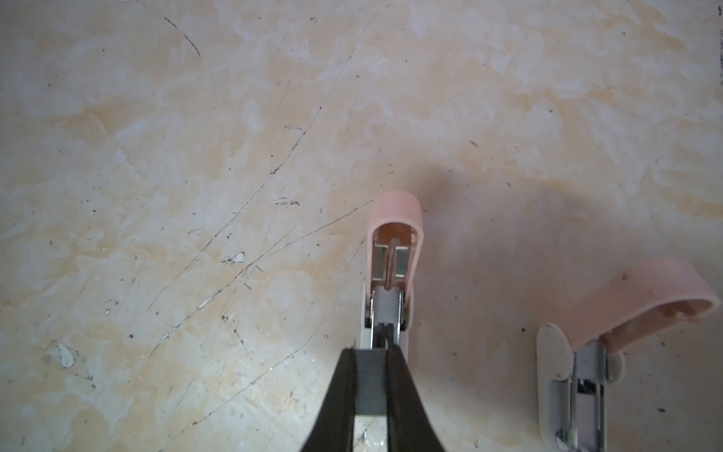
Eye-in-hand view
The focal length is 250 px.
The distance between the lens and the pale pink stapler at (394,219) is 94 mm.
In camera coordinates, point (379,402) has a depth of 68 mm.
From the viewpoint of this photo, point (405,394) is 66 mm away.
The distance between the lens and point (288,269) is 161 mm.
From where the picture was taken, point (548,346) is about 137 mm away.
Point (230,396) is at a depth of 150 mm.
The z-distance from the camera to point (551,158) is 168 mm.
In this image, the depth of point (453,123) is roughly 174 mm.
